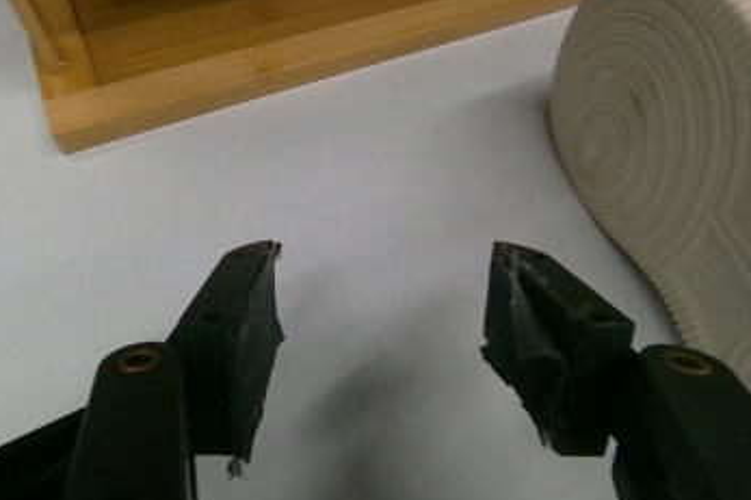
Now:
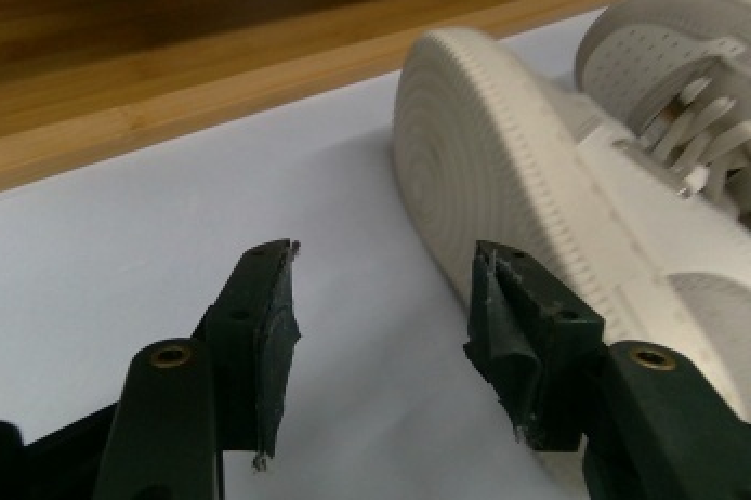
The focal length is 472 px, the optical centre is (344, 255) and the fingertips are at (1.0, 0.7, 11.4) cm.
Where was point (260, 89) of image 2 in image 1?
[395, 33]
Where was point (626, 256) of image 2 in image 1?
out of view
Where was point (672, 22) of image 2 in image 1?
out of view
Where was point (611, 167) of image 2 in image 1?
out of view
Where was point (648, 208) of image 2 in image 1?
out of view
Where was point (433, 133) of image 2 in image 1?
[637, 76]
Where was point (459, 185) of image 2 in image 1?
[675, 139]
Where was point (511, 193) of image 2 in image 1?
out of view
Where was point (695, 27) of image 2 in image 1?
out of view
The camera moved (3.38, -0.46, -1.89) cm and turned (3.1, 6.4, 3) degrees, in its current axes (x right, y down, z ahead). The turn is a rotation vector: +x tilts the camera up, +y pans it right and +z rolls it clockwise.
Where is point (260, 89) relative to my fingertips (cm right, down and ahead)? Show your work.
Match in image 1: (395, 33)
Lens distortion: small
Without the rotation = (395, 33) rotated by (-3.1, -6.4, -3) degrees = (331, 63)
Parallax in x = 331 − 260 = 71 px
Pixels from centre = 331 − 344 = -13 px
Depth = (focal length × move right − pixels from centre × move ahead) / parallax = (472 × 3.38 − (-13) × (-1.89)) / 71 = (1595.36 − 24.57) / 71 = 1570.79 / 71 = 22.1 cm
Right of the camera = (x − centre x) × depth / focal length = (260 − 344) × 22.1 / 472 = -3.9 cm
Down from the camera = (y − centre y) × depth / focal length = (89 − 255) × 22.1 / 472 = -7.8 cm
From the fingertips = (right, down, depth) − fingertips = (-3.9, -7.8, 22.1) − (1.0, 0.7, 11.4) = (-4.9, -8.5, 10.7) cm
Between the fingers? no
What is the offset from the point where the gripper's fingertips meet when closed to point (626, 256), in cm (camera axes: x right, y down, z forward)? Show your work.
Match in image 1: out of view, so can't triangulate
Depth ≈ 11.3 cm
Right of the camera = (x − centre x) × depth / focal length = (626 − 344) × 11.3 / 472 = 6.8 cm
Down from the camera = (y − centre y) × depth / focal length = (256 − 255) × 11.3 / 472 = 0.0 cm
From the fingertips = (right, down, depth) − fingertips = (6.8, 0.0, 11.3) − (1.0, 0.7, 11.4) = (5.8, -0.7, -0.1) cm
Between the fingers? no
